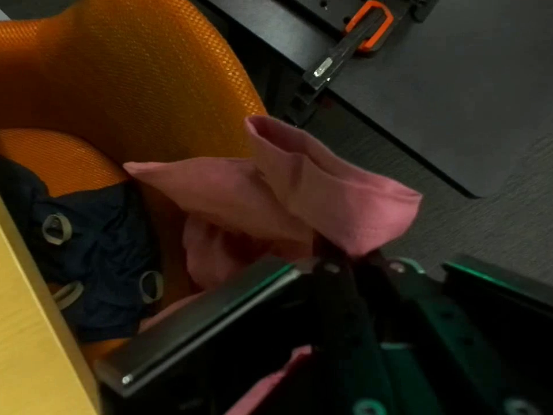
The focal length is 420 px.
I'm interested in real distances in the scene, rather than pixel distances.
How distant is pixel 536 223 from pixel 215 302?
52.71 inches

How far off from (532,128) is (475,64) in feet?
0.262

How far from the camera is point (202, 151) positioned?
0.414 meters

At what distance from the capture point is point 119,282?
0.625 metres

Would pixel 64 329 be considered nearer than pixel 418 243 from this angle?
Yes

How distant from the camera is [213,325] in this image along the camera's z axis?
9.8cm

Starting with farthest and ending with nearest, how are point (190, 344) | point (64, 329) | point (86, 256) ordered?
point (86, 256) → point (64, 329) → point (190, 344)

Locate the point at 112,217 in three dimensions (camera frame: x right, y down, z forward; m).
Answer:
(-0.249, 0.015, 0.637)

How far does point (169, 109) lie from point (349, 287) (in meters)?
0.359

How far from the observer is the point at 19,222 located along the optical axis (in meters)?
0.598

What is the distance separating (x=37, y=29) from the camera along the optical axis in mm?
492

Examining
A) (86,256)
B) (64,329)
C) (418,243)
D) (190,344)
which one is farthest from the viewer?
(418,243)

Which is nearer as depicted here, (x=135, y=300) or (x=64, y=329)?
(x=64, y=329)

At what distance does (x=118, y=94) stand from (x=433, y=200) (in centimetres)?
95.9

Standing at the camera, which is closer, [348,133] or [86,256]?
[86,256]

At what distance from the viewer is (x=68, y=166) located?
0.678 metres

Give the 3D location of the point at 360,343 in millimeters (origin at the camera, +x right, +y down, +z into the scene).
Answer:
(17, 28, 88)

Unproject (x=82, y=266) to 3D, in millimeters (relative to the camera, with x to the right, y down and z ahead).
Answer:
(-279, 85, 603)

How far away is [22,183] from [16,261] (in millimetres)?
298

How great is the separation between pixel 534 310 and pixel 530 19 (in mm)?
407

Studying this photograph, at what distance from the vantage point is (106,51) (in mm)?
434

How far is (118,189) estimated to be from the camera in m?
0.661

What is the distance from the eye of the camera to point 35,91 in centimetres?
57.4
